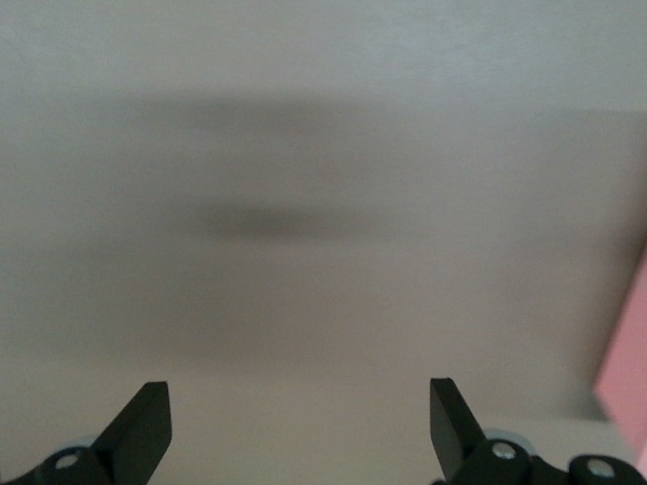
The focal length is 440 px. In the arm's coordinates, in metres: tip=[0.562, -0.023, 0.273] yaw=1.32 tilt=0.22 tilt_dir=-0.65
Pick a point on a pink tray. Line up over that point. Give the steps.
Pink tray: pixel (644, 388)
Going straight down, the gripper lands at: (341, 197)
Error right in the image ≈ 0.278 m
Error up in the image ≈ -0.159 m
Image right, in the arm's axes = (cos(yaw), sin(yaw)) = (cos(1.32), sin(1.32)) = (0.248, 0.969)
Image up, in the arm's axes = (-sin(yaw), cos(yaw)) = (-0.969, 0.248)
Move = error right * image right + error up * image up = 0.278 * (0.248, 0.969) + (-0.159) * (-0.969, 0.248) = (0.223, 0.230) m
Goal = tip + move = (0.562, -0.023) + (0.223, 0.230) = (0.785, 0.207) m
Length of the move = sqrt(0.223^2 + 0.230^2) = 0.320 m
Lined up to begin with (within 0.02 m)? 0.320 >= 0.02, so no
